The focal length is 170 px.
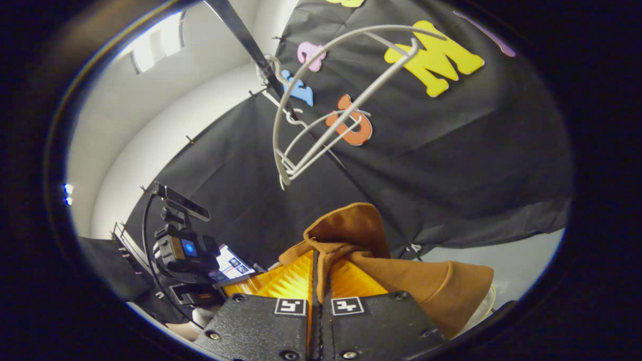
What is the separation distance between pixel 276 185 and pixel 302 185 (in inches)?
8.10

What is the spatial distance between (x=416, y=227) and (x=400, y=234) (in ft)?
0.48

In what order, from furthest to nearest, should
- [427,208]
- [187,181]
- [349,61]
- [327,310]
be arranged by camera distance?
[187,181] → [427,208] → [349,61] → [327,310]

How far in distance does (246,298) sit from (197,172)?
1361 mm

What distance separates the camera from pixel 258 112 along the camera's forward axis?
1.16 meters

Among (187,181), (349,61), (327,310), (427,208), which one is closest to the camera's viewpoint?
(327,310)

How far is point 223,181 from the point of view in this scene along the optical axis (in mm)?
1128

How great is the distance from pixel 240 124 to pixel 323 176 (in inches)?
31.94

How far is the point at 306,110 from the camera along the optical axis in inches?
43.66

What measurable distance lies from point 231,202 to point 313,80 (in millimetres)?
1124

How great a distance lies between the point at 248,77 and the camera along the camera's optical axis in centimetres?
153.0

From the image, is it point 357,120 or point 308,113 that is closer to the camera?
point 357,120

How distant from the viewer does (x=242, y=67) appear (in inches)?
59.90

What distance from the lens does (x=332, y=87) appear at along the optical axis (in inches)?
32.32

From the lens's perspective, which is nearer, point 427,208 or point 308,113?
point 427,208

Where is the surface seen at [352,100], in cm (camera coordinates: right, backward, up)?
(16.4, -79.4, 48.1)

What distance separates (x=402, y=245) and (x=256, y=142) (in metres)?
1.42

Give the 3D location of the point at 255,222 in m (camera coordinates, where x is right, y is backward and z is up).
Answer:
(-0.505, -1.200, -0.370)

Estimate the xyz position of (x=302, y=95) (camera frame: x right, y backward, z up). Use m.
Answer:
(-0.125, -1.036, 0.669)

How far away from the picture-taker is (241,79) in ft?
4.96

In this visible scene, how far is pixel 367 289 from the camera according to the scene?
0.257ft

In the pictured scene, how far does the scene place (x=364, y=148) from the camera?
0.94 m

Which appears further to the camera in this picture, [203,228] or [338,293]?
[203,228]
